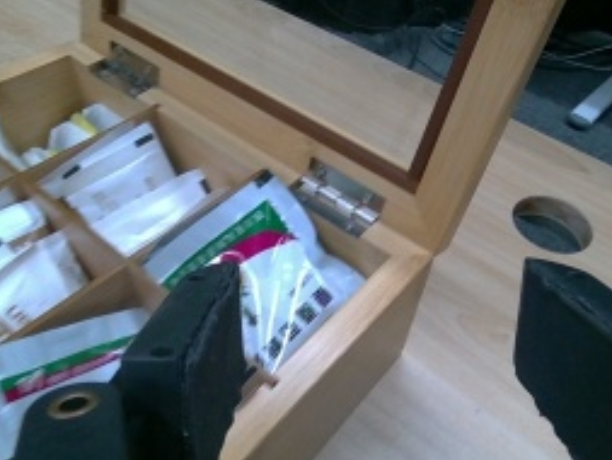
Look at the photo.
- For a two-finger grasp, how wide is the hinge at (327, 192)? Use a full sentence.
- A gripper closing on the hinge at (327, 192) needs an opening of about 0.018 metres.
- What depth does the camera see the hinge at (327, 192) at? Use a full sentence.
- Judging by eye, the hinge at (327, 192) is 0.218 metres from the camera.
